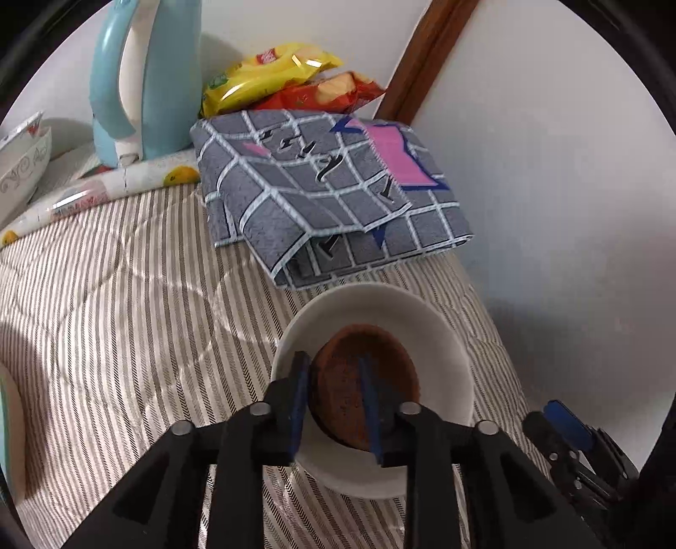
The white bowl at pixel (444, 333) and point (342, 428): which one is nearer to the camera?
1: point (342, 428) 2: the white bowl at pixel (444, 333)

1

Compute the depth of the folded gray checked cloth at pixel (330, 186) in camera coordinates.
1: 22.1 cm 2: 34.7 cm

1

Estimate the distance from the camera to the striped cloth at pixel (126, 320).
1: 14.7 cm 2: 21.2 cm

1

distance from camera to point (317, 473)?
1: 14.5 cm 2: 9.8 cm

2

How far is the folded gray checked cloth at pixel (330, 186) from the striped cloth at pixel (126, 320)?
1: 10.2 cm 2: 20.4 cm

2

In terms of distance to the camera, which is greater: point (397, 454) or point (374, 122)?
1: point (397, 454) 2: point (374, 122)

2

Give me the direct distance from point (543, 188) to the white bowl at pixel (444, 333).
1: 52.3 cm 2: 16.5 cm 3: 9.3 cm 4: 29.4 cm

4

